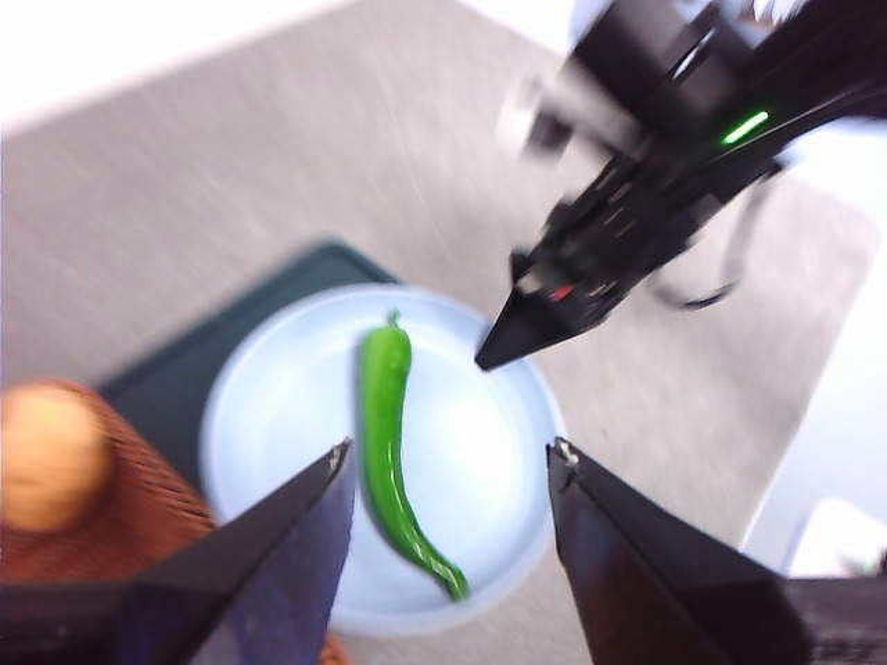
- How far ahead of your fingertips is the pale blue plate @ (471, 456), counting only the way the gripper faces?
- 26.5 cm.
- How far is the tan potato @ (47, 456) in front of your fingers, counting only the gripper's forward direction?
- 20.0 cm.
- Does the end effector need a leftward or rightward shift to align with the pale blue plate @ (471, 456)?
- Right.
